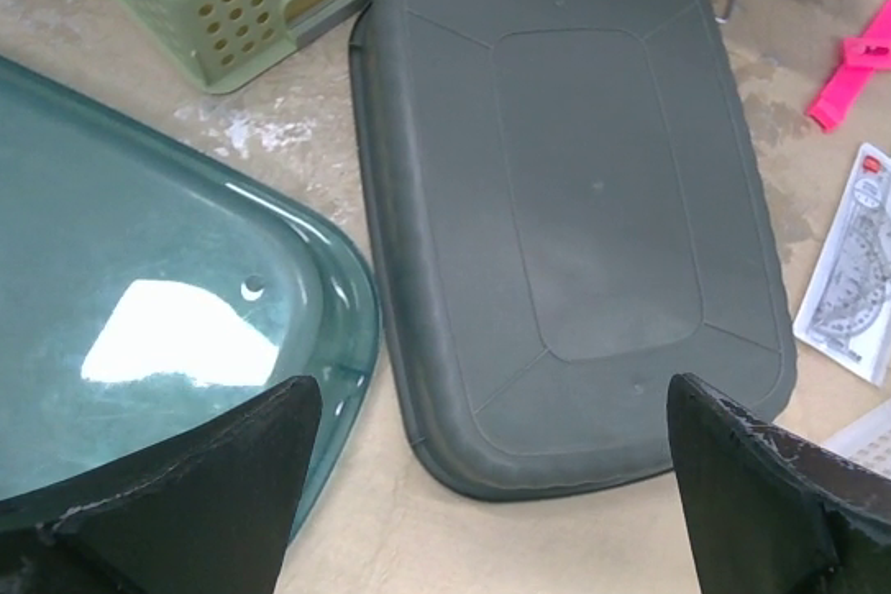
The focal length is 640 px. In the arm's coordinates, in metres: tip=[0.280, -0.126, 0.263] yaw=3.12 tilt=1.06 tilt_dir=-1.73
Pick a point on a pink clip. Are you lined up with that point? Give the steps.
Pink clip: pixel (831, 105)
Spot straight below the gripper: (410, 410)
Gap right in the picture ~ 0.307 m
Gap up in the picture ~ 0.232 m
Picture right, in the arm's axes = (cos(yaw), sin(yaw)) = (cos(3.12), sin(3.12)) = (-1.000, 0.022)
Picture up, in the arm's axes = (-sin(yaw), cos(yaw)) = (-0.022, -1.000)
Move = gap right * picture right + gap up * picture up = 0.307 * (-1.000, 0.022) + 0.232 * (-0.022, -1.000) = (-0.312, -0.225) m
Goal = tip + move = (0.280, -0.126) + (-0.312, -0.225) = (-0.032, -0.351) m
Length of the move = sqrt((-0.312)**2 + (-0.225)**2) = 0.385 m
Lined up (within 0.02 m)? 0.385 >= 0.02, so no
